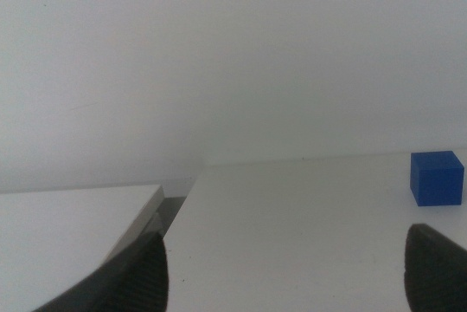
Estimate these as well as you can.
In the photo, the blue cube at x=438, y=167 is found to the right of the gripper.
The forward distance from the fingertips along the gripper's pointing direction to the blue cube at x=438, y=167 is 326mm.
